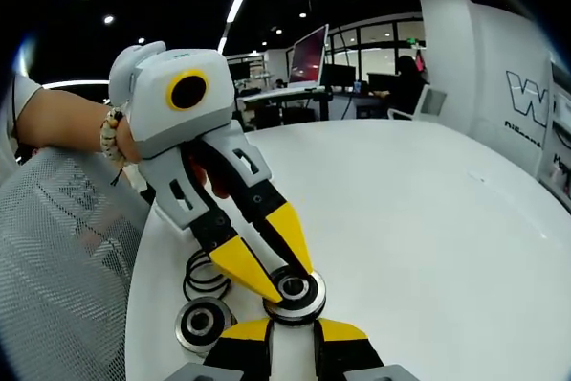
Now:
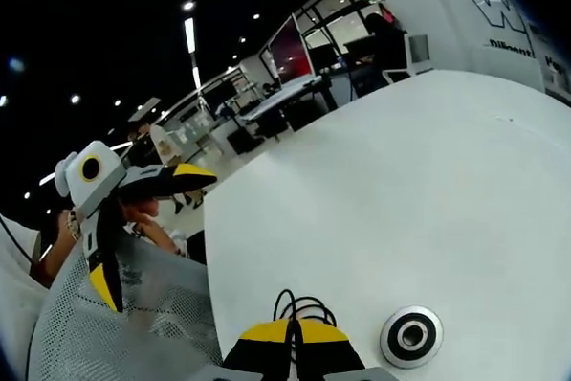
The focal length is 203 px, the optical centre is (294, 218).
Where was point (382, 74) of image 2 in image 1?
[387, 111]
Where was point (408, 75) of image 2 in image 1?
[410, 119]
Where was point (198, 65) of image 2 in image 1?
[228, 37]
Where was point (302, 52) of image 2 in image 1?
[319, 62]
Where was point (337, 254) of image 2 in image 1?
hidden
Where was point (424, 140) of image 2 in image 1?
[384, 165]
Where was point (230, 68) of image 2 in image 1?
[254, 52]
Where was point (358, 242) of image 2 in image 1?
hidden
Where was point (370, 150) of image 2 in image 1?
[332, 158]
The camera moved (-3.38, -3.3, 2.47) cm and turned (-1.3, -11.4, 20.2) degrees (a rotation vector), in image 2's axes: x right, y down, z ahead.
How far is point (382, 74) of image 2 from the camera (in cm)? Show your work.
In image 1: (387, 111)
Lens distortion: too large to triangulate
Depth by eye ≈ 134.8 cm
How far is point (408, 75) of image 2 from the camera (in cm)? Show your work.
In image 1: (410, 119)
Lens distortion: too large to triangulate
Depth by eye ≈ 112.0 cm
